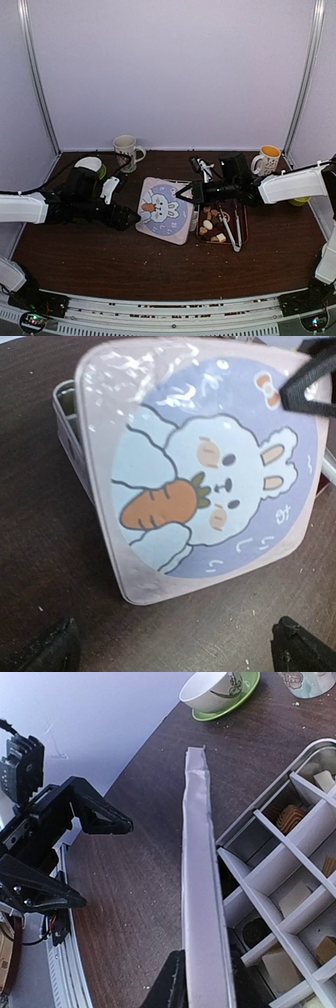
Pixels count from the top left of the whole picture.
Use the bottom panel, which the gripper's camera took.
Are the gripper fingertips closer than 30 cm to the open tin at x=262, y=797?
Yes.

